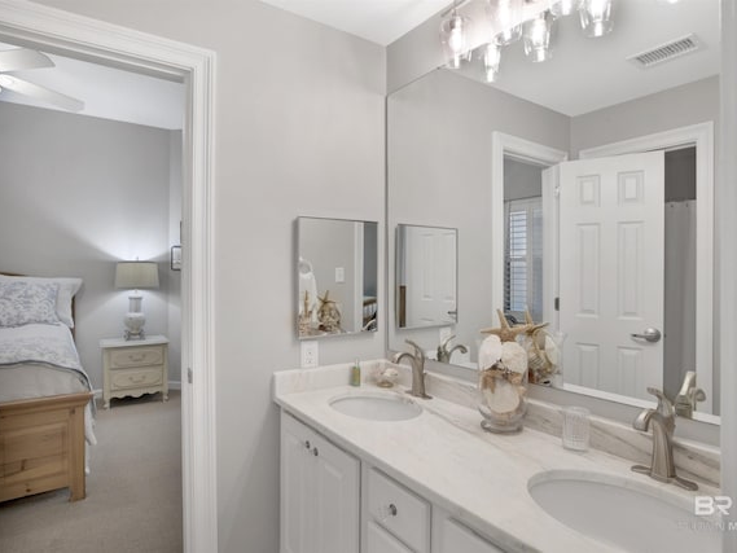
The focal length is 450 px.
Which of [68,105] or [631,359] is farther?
[68,105]

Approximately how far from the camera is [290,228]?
1929 mm

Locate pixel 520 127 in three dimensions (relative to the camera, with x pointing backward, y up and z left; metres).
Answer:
(-1.61, 0.53, -0.54)

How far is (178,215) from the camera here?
5.01 meters

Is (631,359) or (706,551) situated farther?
(631,359)

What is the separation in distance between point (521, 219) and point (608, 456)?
2.60 feet

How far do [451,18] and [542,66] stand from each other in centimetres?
45

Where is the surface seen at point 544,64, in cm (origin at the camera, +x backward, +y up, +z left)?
(-156, 73, -61)

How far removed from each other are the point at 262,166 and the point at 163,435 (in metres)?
2.78

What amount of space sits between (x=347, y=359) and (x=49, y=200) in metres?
3.90

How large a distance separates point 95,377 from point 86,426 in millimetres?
2089

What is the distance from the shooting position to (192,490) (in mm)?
1718

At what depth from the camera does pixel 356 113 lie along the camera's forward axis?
2.11m

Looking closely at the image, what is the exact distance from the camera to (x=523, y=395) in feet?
4.71

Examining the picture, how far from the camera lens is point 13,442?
2501mm

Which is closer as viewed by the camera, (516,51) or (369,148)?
(516,51)

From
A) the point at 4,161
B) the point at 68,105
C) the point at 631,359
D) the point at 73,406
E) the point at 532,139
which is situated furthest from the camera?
the point at 4,161

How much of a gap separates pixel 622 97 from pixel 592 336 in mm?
710

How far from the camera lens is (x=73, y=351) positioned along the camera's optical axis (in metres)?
3.18

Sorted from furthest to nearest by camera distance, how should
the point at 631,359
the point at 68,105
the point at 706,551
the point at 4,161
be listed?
the point at 4,161, the point at 68,105, the point at 631,359, the point at 706,551

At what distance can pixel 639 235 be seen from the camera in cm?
128

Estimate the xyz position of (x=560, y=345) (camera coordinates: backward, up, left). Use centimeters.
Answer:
(-147, -22, -62)

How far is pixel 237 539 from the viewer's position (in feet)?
5.95
